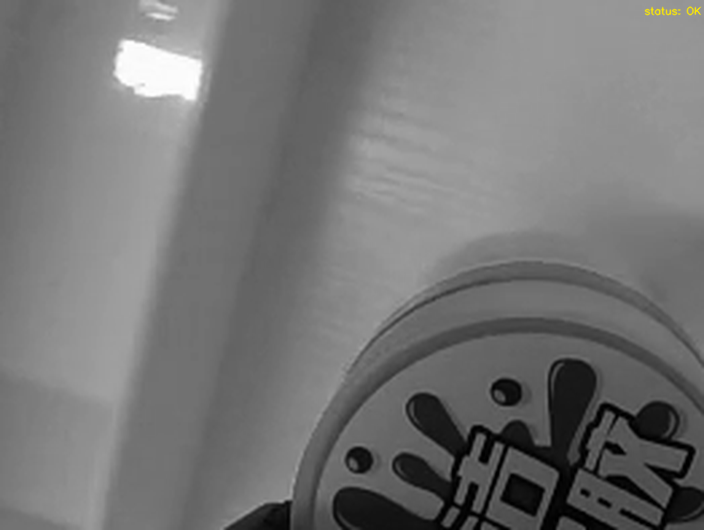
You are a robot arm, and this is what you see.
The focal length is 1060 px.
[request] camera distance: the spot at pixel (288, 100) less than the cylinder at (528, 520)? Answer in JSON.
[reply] {"estimate": false}
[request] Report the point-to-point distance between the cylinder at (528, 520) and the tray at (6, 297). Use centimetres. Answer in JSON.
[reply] {"estimate_cm": 19.7}
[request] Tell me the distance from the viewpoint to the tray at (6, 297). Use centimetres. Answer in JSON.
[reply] {"estimate_cm": 29.7}
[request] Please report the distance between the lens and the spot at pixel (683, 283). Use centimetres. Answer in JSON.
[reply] {"estimate_cm": 26.4}
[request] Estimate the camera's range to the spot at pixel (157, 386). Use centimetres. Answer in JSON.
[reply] {"estimate_cm": 23.1}
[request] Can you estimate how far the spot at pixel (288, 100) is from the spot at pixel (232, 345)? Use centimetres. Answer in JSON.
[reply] {"estimate_cm": 6.4}
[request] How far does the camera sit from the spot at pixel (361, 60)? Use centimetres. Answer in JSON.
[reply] {"estimate_cm": 27.3}
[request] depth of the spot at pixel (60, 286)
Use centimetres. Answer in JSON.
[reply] {"estimate_cm": 29.4}
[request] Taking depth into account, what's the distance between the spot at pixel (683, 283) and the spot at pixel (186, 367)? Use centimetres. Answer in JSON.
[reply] {"estimate_cm": 12.4}
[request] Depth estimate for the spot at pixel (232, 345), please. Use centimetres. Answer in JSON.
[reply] {"estimate_cm": 28.5}
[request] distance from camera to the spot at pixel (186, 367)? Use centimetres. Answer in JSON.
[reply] {"estimate_cm": 24.9}
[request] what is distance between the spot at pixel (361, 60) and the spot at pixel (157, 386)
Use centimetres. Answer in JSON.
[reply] {"estimate_cm": 9.7}
